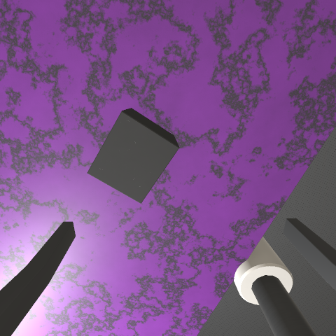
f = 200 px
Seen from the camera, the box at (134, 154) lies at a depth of 209 mm.
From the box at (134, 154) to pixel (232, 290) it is 1738 mm.
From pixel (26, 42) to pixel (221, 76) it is 243 mm.
